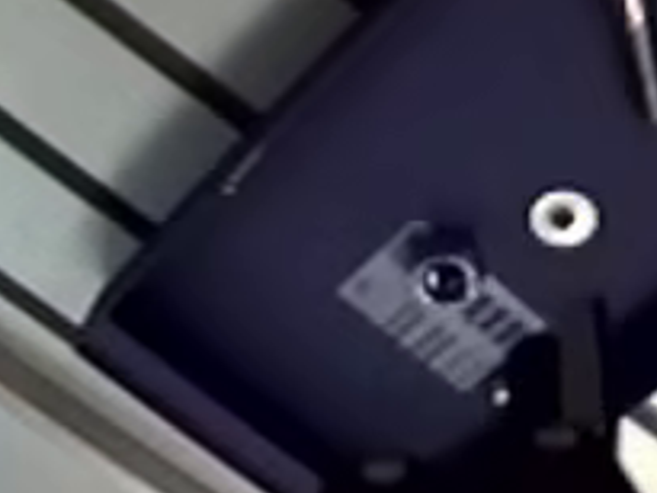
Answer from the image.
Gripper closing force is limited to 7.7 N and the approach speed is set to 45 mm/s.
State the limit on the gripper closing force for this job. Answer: The gripper closing force is limited to 7.7 N.
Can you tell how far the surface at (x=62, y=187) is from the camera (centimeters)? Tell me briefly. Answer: Roughly 36 centimeters from the viewpoint.
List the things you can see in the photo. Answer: Dark bin-like object, white ring, grey printed label, small shiny round part, pale slatted surface
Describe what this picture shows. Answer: A blurry close-up shows a dark blue or black surface with a white ring and a grey printed label on it, beside a pale surface with dark parallel lines.
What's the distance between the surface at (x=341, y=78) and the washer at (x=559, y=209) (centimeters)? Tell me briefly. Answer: ~7 centimeters
